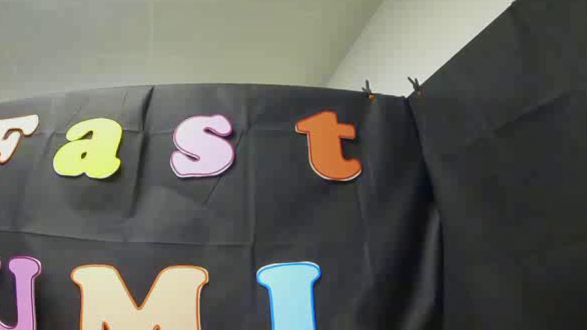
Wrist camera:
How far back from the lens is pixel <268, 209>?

about 88.9 centimeters

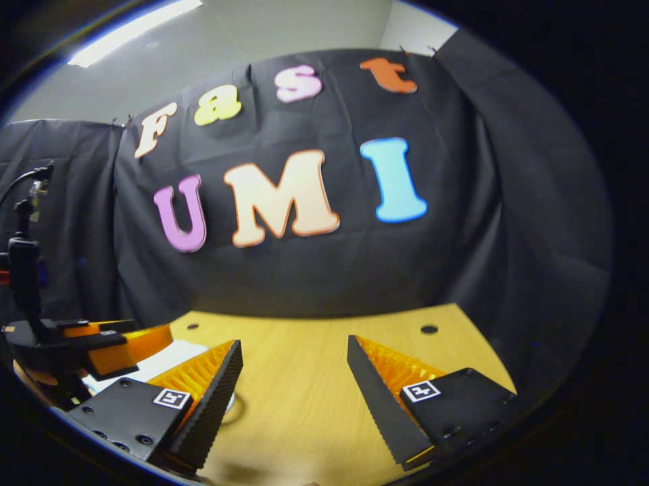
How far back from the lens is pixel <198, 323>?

about 73.3 centimeters

